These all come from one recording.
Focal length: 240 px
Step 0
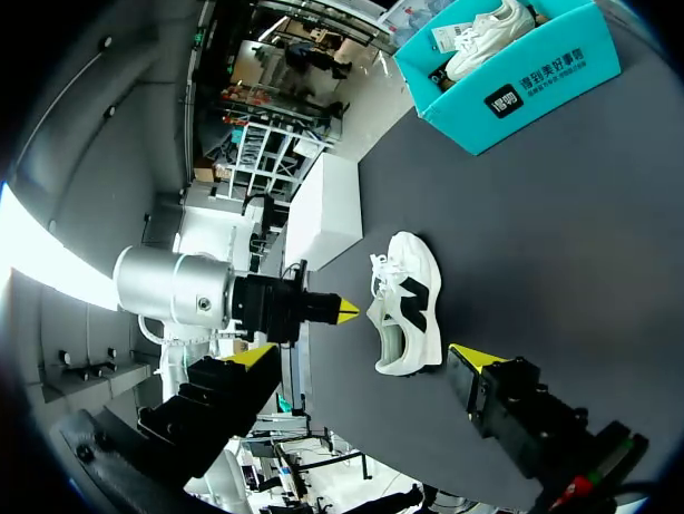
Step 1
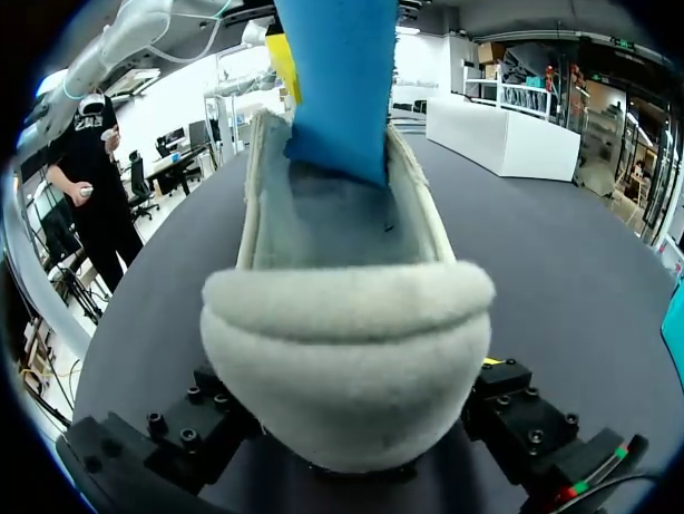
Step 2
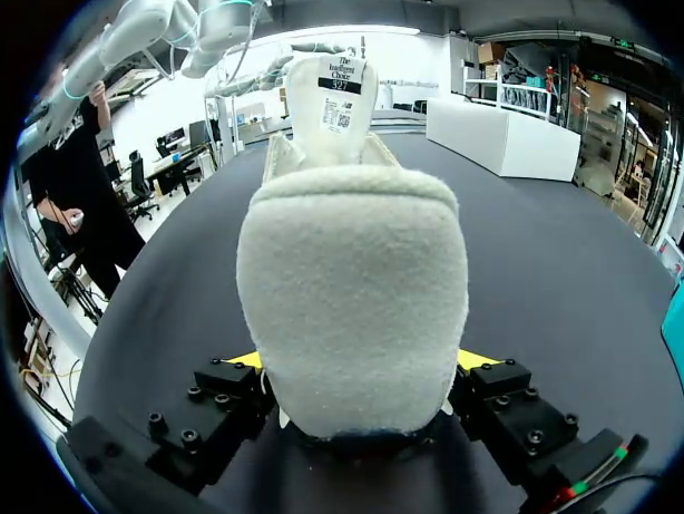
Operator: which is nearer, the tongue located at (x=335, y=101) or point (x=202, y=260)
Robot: The tongue located at (x=335, y=101).
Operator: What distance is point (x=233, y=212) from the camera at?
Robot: Roughly 337 mm.
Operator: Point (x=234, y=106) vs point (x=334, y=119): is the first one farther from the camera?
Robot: Yes.
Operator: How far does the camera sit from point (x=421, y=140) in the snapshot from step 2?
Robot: Roughly 640 mm.
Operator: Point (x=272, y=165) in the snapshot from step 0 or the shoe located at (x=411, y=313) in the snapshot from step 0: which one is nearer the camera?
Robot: The shoe located at (x=411, y=313) in the snapshot from step 0.
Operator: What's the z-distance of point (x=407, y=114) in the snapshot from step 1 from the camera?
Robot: Roughly 1455 mm.
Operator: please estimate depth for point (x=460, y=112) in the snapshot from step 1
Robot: Roughly 431 mm.
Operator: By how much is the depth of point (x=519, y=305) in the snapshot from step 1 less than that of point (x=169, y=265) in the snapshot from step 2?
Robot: 101 mm.
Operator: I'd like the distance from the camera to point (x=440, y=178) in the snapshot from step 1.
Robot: Roughly 361 mm.
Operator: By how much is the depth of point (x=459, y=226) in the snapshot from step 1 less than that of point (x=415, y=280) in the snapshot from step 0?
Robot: 180 mm.
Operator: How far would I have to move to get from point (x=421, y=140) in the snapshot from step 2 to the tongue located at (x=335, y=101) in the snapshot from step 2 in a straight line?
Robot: Roughly 626 mm.
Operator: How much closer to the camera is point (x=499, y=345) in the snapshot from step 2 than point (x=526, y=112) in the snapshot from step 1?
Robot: 1989 mm.
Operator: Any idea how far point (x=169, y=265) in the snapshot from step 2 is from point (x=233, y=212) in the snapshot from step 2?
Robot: Roughly 132 mm.
